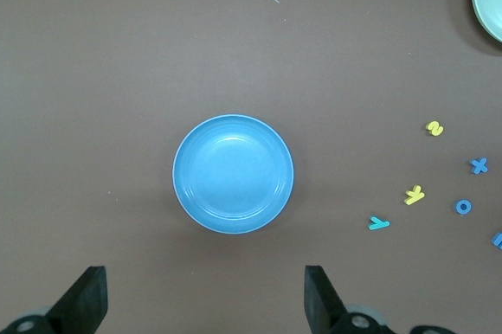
| side offset the blue plate @ (234, 170) | Right: 2.0 cm |
| axial distance tip to the blue plate @ (234, 170) | 40.1 cm |
